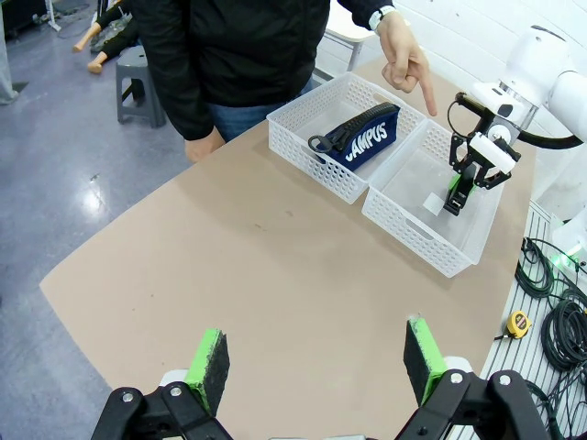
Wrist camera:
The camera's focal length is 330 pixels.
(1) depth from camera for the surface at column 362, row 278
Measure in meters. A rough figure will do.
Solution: Maybe 0.49 meters.
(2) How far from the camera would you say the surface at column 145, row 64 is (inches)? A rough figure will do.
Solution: The camera is 62 inches from the surface at column 145, row 64.
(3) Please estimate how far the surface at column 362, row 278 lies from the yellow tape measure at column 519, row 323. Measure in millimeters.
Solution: Estimated: 448 millimeters.
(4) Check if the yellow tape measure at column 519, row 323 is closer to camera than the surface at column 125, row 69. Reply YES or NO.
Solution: YES
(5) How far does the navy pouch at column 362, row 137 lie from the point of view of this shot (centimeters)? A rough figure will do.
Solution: The camera is 61 centimeters from the navy pouch at column 362, row 137.
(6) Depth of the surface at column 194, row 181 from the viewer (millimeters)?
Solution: Estimated at 540 millimeters.
